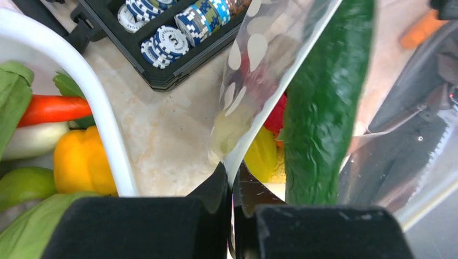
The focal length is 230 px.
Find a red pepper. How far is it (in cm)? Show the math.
Pixel: (51, 108)
Opposite edges: (51, 95), (55, 122)
Size in the image = sqrt((55 - 51)**2 + (122 - 95)**2) = 27 px
True size ~ 2.5 cm
Distance = focal length * true size / size in the image = 230 * 2.5 / 27 = 21.3 cm
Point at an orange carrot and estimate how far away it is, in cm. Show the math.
Pixel: (426, 26)
Opposite edges: (415, 22), (428, 37)
Size in the image = sqrt((428 - 415)**2 + (37 - 22)**2) = 20 px
True size ~ 3.1 cm
Distance = focal length * true size / size in the image = 230 * 3.1 / 20 = 35.6 cm
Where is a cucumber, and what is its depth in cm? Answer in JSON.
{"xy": [325, 87], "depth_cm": 12.7}
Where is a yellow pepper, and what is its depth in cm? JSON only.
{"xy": [81, 165], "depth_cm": 21.9}
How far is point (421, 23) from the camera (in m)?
0.39
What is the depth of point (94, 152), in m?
0.23
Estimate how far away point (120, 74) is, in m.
0.30
